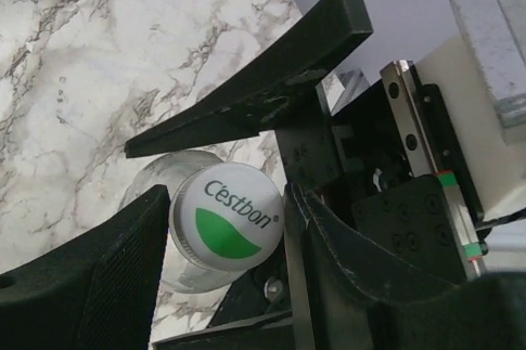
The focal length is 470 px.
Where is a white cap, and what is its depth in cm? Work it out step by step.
Pixel: (226, 210)
Edge pixels: (226, 164), (226, 270)
Apparent size = 270 - 164 = 106 px
Actual size ~ 3.0 cm
Depth = focal length * actual size / apparent size = 470 * 3.0 / 106 = 13.3 cm
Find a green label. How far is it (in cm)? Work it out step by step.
Pixel: (229, 245)
Edge pixels: (195, 216), (246, 257)
Apparent size = sqrt((246 - 195)**2 + (257 - 216)**2) = 65 px
Actual size ~ 1.9 cm
Depth = focal length * actual size / apparent size = 470 * 1.9 / 65 = 13.7 cm
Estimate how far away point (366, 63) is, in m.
0.765
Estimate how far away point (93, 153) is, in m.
0.418
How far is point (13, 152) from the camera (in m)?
0.368
